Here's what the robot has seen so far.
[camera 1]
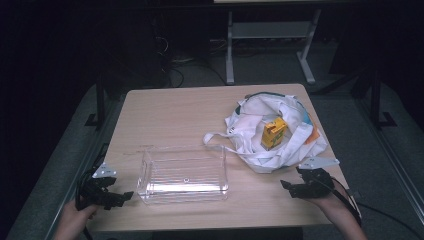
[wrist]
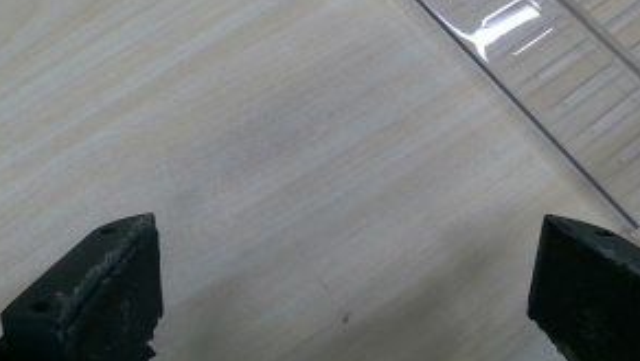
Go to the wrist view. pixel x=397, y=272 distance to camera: 12cm
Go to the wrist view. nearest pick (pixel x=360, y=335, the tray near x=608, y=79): Pixel x=360, y=335
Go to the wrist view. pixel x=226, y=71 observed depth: 14cm
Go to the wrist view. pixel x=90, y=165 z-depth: 13cm
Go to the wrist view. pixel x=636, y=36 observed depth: 15cm
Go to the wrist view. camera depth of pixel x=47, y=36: 14cm
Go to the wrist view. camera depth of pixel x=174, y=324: 12cm
